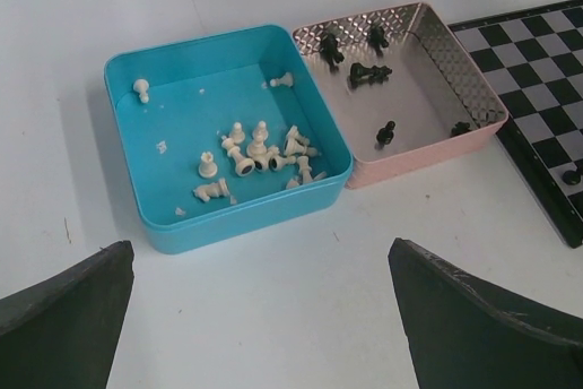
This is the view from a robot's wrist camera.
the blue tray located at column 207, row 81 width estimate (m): 0.195
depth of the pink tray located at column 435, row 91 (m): 0.488
